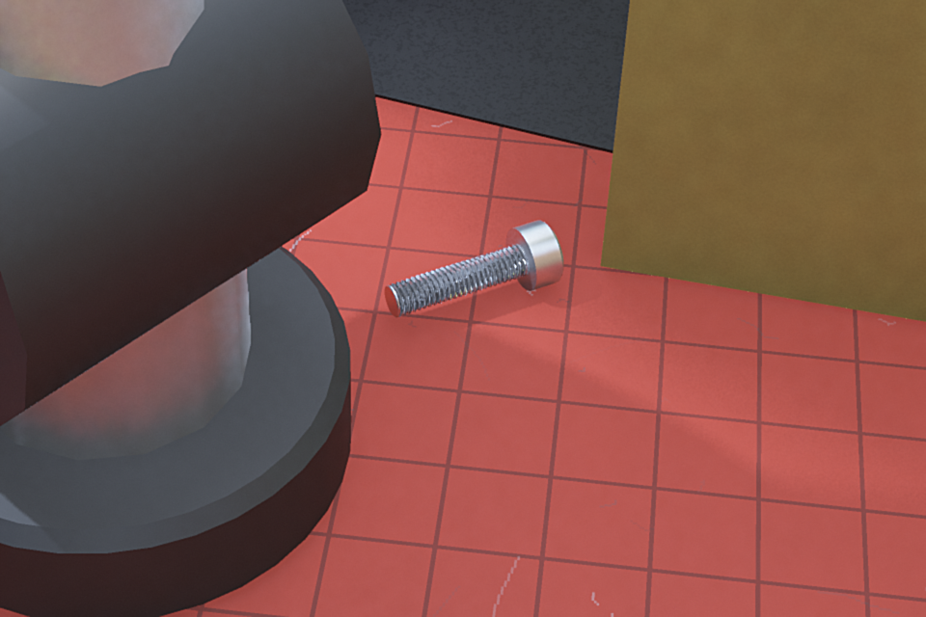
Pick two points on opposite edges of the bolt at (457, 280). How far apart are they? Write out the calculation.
Real size ≈ 5.2 cm
Endpoints: (387, 304), (560, 246)
Size in the image = √((560 − 387)² + (304 − 246)²) = 182 px
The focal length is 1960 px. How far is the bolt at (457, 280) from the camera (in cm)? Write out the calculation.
Distance from the camera = focal length × real size / size in the image = 1960 × 5.2 / 182 = 56.0 cm
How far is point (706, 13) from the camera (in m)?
0.510
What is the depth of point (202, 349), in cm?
46.6
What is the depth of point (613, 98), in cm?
63.6
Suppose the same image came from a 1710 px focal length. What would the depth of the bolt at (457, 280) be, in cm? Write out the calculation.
Distance from the camera = focal length × real size / size in the image = 1710 × 5.2 / 182 = 48.9 cm
